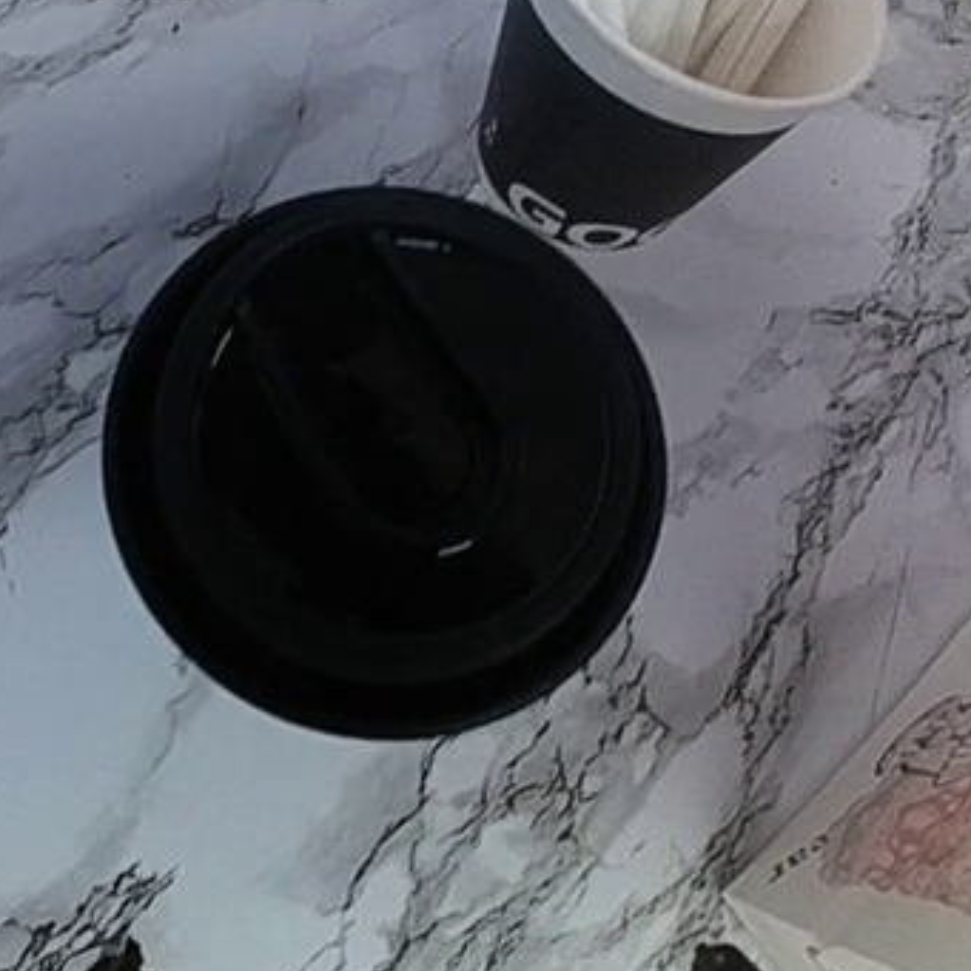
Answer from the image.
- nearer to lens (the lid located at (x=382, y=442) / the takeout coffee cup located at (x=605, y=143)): lid
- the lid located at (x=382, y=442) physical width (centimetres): 9
